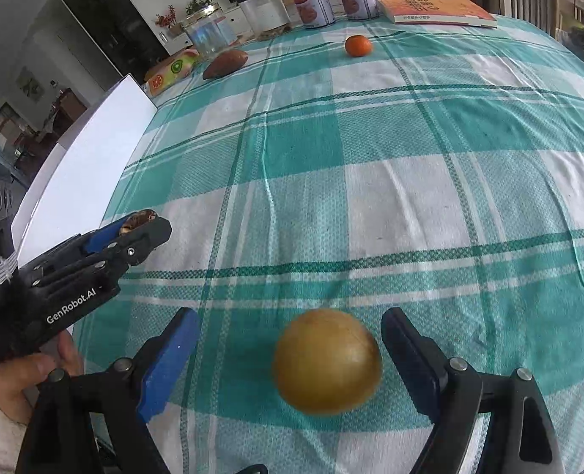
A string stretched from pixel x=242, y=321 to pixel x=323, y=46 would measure 382 millimeters.
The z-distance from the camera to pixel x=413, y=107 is 193 millimeters.
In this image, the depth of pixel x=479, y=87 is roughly 180 millimeters.
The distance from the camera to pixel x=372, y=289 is 136 millimeters.
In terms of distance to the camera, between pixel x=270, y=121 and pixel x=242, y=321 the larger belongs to pixel x=270, y=121.
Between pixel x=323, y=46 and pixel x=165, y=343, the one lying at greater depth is pixel x=323, y=46.
